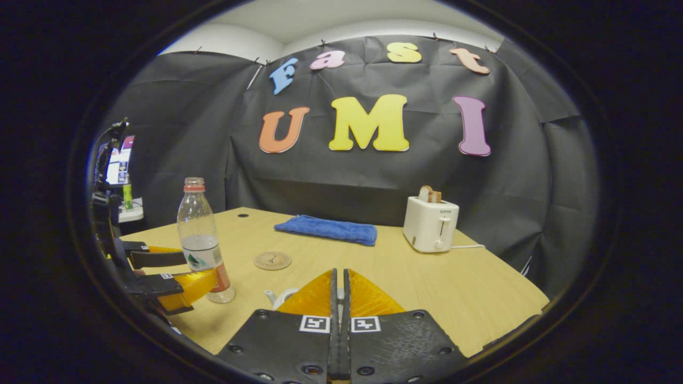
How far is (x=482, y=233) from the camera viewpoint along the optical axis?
550mm

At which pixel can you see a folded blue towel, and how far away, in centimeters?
(325,229), 57.9 centimeters

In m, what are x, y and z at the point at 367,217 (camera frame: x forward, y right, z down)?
(0.741, 0.110, 0.108)

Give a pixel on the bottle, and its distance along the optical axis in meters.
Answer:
(200, 240), 0.160 meters

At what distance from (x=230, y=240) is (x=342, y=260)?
35.1 centimetres

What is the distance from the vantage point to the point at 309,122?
0.789 m

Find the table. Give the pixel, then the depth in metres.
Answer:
[427, 288], 0.271 metres

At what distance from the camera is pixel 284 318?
0.202ft

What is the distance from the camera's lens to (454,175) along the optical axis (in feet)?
1.894

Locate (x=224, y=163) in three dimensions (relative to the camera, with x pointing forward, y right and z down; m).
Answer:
(0.858, -0.742, -0.234)

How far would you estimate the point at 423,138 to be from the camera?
23.83 inches

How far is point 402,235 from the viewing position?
0.618m

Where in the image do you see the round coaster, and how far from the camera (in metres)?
(272, 260), 0.360 metres

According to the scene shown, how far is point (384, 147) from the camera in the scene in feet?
2.228

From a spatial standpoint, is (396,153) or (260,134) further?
(260,134)

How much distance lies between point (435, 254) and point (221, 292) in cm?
53.9

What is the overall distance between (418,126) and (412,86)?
261mm

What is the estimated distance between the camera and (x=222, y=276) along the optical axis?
0.181 metres

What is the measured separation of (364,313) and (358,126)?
2.548ft

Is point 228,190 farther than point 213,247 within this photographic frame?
Yes

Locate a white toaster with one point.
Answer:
[429, 224]
